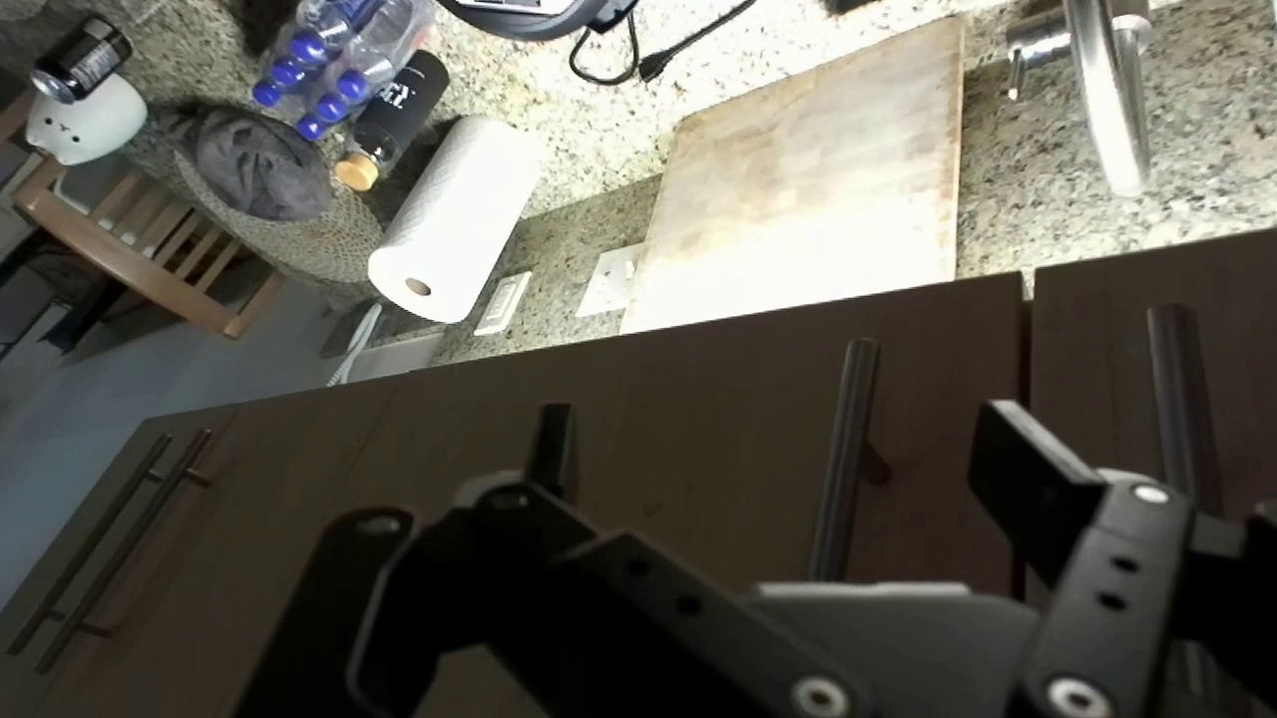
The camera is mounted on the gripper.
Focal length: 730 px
Query: If the paper towel roll got shoved toward the adjacent handle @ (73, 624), would it move to the right from the camera's view?
Result: no
Query: Between the faucet and the adjacent handle, which would min() with key set to pixel x return, the adjacent handle or the faucet?
Result: the adjacent handle
Query: Turning the picture 90 degrees clockwise into portrait, which half would hold the paper towel roll, the top or bottom?
Result: top
Query: If they were exactly equal in size, which would fill less of the frame: the faucet or the paper towel roll?
Result: the paper towel roll
Query: Would a depth camera at this viewpoint give the paper towel roll a greater depth reading than the faucet?
Result: yes
Query: Is the strip of image to the left of the faucet wider than the strip to its right?
Result: yes
